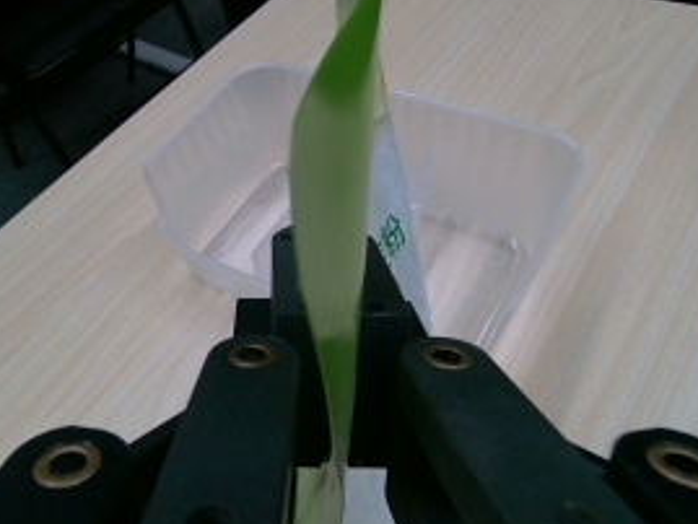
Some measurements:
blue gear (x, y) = Can't see any blue gear
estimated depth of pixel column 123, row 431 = 13.1 inches
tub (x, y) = column 232, row 172
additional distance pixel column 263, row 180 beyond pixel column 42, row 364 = 3.2 inches
